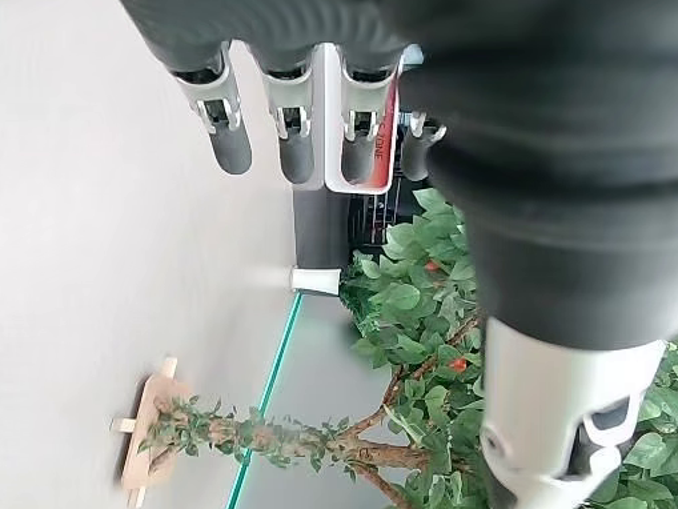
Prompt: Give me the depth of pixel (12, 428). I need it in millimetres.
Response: 591 millimetres

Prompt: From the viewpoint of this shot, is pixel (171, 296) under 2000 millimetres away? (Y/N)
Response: Y

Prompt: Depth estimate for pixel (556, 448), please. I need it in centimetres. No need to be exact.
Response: 8 centimetres

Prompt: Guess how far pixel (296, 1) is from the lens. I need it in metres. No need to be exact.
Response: 0.08 metres

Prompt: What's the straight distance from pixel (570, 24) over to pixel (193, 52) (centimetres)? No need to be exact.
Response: 8 centimetres

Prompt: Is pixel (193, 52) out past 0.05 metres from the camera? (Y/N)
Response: Y

